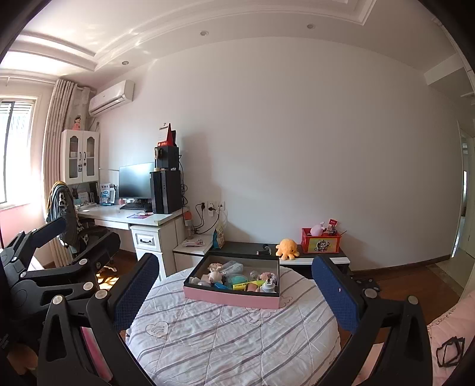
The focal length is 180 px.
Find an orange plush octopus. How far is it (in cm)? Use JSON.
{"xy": [286, 248], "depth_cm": 135.3}
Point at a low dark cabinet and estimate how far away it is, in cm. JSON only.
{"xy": [246, 248], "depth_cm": 158.5}
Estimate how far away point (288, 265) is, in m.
1.28
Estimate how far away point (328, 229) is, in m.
1.48
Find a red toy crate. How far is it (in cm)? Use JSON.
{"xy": [320, 240], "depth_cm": 137.3}
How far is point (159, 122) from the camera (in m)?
1.73
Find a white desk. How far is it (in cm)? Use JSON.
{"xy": [139, 222], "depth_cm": 129.7}
